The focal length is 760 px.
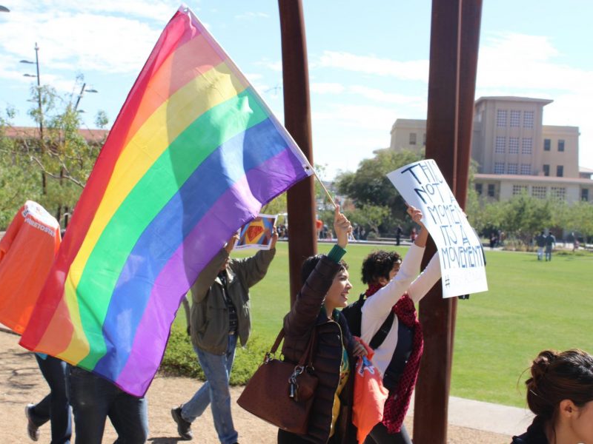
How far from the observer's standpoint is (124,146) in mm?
3897

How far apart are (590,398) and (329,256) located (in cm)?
139

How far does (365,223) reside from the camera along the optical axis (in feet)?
244

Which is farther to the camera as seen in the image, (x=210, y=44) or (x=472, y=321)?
(x=472, y=321)

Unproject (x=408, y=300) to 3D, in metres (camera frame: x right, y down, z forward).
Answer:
(0.65, 0.46, 4.44)

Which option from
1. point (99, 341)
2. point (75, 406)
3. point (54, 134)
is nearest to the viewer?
point (99, 341)

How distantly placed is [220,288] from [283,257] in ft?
97.7

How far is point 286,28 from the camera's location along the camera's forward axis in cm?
614

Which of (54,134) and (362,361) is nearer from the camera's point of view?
(362,361)

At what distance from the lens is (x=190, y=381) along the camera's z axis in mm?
8937

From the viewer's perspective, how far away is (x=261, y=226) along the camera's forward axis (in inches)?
248

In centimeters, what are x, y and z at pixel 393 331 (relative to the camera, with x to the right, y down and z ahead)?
(55, 62, 435)

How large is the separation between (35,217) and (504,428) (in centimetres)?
451

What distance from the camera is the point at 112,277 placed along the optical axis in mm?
3732

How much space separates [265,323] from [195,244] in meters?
10.4

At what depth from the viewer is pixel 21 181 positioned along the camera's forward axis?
64.6ft

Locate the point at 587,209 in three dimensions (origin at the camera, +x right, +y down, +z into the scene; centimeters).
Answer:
(2799, -125, 7389)

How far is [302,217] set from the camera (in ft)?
20.3

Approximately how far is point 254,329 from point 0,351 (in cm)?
426

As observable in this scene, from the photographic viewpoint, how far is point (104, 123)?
14.1 m

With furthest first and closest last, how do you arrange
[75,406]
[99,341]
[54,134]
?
[54,134] → [75,406] → [99,341]

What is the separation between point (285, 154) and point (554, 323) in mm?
12505

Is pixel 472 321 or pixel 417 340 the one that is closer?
pixel 417 340
